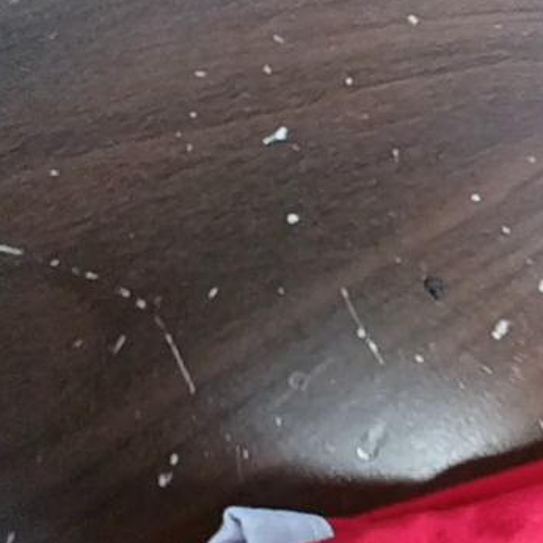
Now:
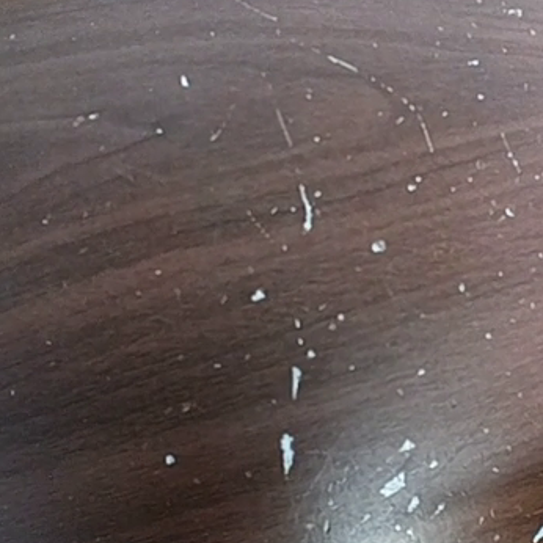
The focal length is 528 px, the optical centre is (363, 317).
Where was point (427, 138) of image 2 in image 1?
[179, 361]
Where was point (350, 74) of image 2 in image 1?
[11, 264]
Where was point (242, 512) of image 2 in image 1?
out of view
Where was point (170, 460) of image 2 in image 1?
out of view
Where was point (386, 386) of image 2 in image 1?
out of view
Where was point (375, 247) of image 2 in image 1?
out of view
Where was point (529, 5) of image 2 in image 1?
out of view
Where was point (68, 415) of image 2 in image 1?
out of view
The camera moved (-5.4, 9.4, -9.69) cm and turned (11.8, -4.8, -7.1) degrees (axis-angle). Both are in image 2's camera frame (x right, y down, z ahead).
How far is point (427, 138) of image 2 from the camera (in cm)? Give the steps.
In image 1: (179, 361)
Lens distortion: too large to triangulate
Depth ~ 19.4 cm
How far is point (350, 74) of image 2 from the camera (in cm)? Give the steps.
In image 1: (11, 264)
Lens distortion: too large to triangulate
Depth ~ 18.8 cm
